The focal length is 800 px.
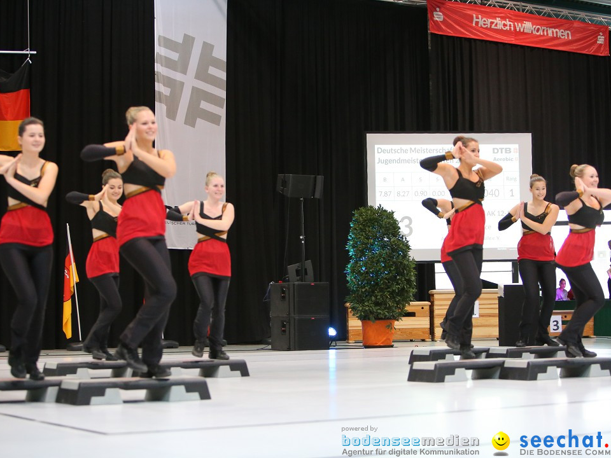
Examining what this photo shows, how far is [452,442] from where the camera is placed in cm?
253

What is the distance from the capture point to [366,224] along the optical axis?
1074 cm

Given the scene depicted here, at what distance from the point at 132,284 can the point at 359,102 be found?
478 cm

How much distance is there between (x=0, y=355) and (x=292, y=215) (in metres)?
4.96

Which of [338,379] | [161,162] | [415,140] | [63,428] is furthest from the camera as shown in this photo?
[415,140]

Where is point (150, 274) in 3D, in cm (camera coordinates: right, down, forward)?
(-76, 22, 393)

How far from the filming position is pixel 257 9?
40.1ft

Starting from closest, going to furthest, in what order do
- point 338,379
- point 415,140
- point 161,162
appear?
point 161,162 < point 338,379 < point 415,140

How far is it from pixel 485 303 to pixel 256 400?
8.66m

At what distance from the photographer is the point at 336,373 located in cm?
596

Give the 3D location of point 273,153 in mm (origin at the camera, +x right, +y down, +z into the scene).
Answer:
(-482, -1153, 12245)

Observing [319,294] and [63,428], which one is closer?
[63,428]

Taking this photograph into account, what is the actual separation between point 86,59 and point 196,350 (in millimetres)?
6027

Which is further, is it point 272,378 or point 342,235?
point 342,235

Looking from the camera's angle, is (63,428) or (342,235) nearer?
(63,428)

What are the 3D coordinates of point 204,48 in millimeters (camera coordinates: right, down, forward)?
(-1413, -2536, 11203)

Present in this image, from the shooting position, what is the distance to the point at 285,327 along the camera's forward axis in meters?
9.95

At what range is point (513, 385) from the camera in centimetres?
463

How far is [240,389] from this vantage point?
464cm

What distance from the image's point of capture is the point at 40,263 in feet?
13.3

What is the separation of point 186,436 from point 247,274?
353 inches

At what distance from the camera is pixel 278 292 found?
10004 mm

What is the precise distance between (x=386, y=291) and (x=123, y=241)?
22.5 ft
